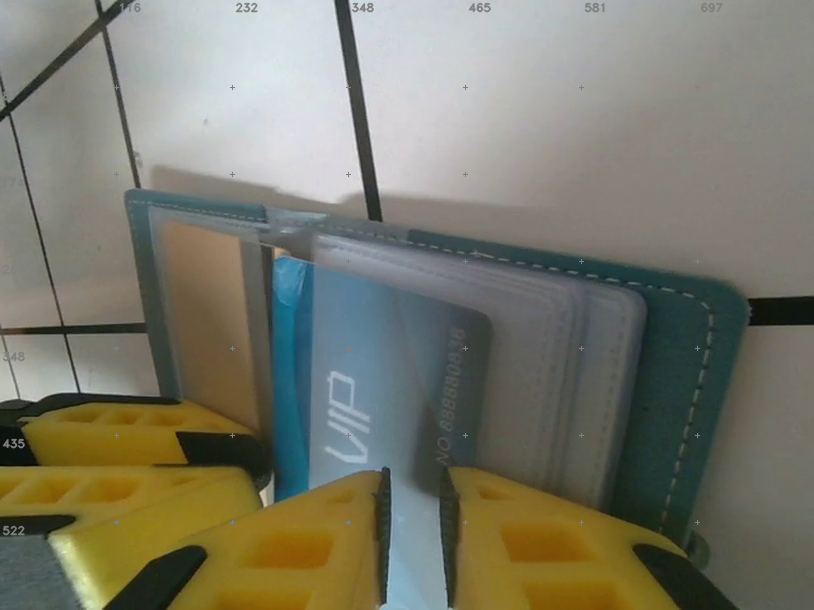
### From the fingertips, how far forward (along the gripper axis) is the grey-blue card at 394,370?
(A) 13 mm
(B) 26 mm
A

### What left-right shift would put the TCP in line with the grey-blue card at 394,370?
4 mm left

